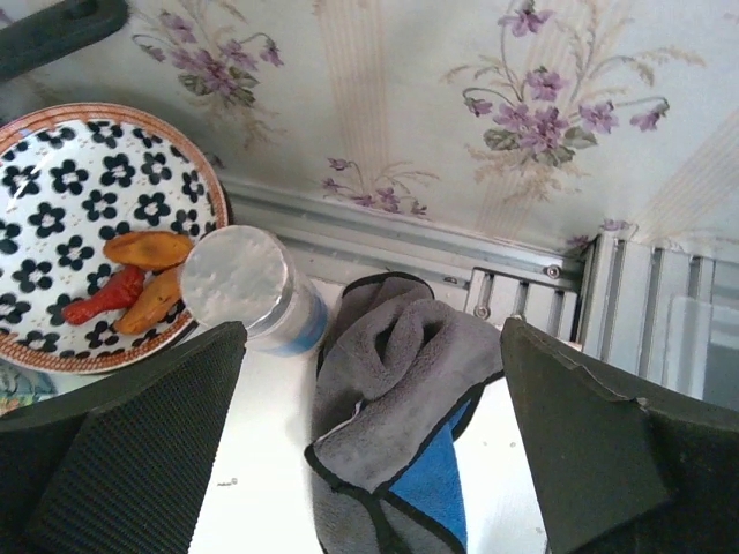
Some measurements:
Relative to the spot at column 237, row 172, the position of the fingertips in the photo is lower.
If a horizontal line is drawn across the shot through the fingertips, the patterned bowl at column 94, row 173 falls above it.
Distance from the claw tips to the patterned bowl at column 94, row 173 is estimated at 0.324 m.
